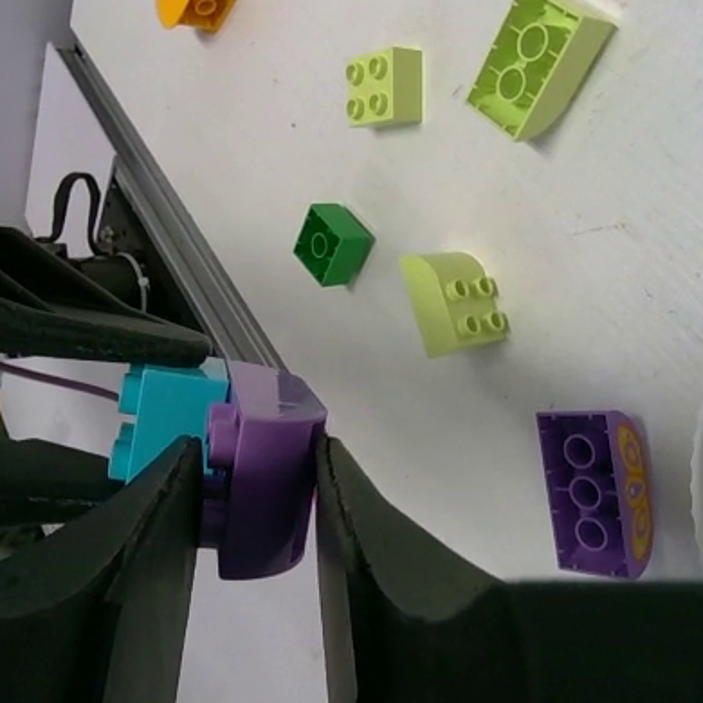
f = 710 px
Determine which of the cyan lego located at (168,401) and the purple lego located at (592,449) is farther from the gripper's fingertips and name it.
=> purple lego
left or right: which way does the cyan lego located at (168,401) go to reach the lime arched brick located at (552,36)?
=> right
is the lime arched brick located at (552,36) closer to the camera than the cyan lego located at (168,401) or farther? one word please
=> farther
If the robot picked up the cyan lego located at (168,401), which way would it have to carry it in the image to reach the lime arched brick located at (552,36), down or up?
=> up
